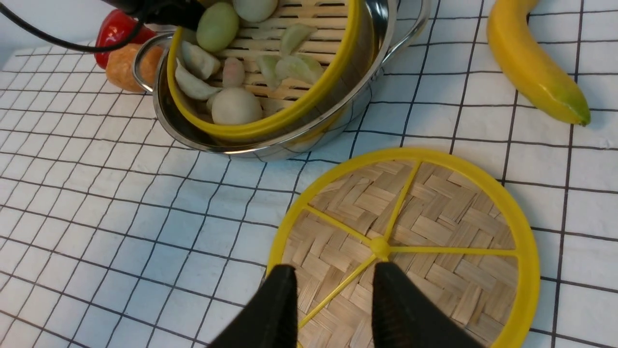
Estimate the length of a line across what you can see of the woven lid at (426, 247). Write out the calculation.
Physical size ≈ 21.5 cm
Edge pixels: (272, 249), (535, 247)
Size in the image = √((535 − 272)² + (249 − 247)²) = 263 px
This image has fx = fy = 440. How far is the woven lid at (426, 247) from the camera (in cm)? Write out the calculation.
Depth = focal length × physical size / size in the image = 440 × 21.5 / 263 = 36.0 cm
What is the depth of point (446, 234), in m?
0.347
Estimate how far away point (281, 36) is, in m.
0.473
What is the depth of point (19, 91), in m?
0.752
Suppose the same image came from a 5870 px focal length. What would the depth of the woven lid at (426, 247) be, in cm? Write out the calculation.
Depth = focal length × physical size / size in the image = 5870 × 21.5 / 263 = 479.9 cm
